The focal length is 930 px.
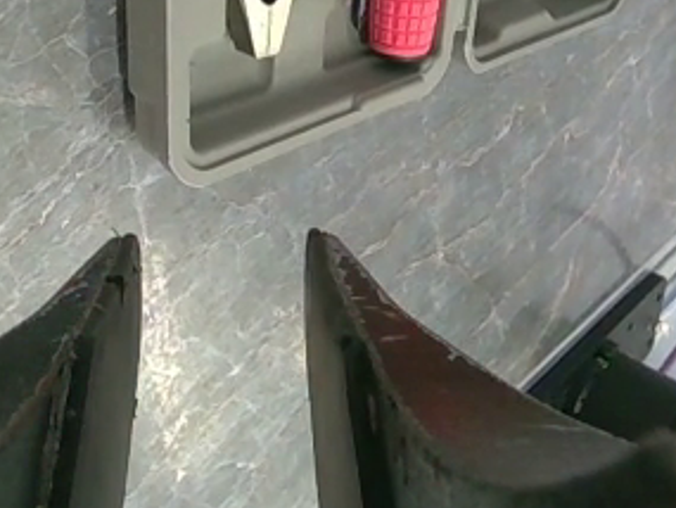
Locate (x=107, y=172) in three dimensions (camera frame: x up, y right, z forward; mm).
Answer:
(22, -63, 249)

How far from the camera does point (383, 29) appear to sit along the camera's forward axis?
0.288 m

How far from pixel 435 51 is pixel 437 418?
0.241 metres

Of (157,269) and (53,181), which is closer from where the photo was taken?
(53,181)

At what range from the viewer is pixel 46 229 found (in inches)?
9.49

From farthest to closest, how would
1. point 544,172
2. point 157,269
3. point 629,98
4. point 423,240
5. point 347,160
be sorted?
point 629,98
point 544,172
point 423,240
point 347,160
point 157,269

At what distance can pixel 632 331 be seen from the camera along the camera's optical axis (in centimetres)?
64.0

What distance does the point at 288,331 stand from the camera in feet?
1.144

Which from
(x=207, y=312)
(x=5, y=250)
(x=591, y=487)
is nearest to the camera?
(x=591, y=487)

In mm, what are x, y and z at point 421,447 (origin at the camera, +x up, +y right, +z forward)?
(-13, 6, 68)

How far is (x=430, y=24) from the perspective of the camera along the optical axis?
0.291 meters

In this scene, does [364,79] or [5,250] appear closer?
[5,250]

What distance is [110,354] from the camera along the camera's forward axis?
0.104 m

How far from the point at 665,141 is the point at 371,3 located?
0.347m

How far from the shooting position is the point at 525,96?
1.379 feet

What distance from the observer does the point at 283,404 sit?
36.8cm

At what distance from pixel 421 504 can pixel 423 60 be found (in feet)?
0.845

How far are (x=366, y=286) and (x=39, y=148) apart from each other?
13.7 cm

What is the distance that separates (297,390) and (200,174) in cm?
14.9

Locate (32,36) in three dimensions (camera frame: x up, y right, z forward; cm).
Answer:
(5.2, -7.3, 21.2)

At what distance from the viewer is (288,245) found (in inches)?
12.88

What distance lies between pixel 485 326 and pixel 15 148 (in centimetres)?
30.8
